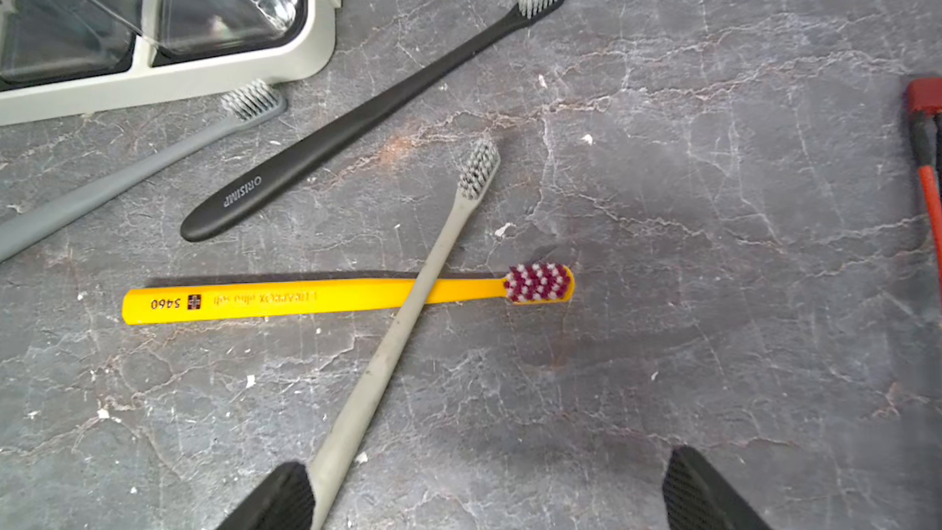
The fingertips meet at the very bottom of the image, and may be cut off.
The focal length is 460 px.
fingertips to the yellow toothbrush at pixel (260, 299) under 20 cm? Yep.
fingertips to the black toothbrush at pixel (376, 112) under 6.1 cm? Nope.
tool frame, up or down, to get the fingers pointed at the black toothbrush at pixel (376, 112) Up.
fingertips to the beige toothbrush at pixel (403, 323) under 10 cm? Yep.
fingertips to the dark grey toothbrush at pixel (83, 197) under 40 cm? Yep.
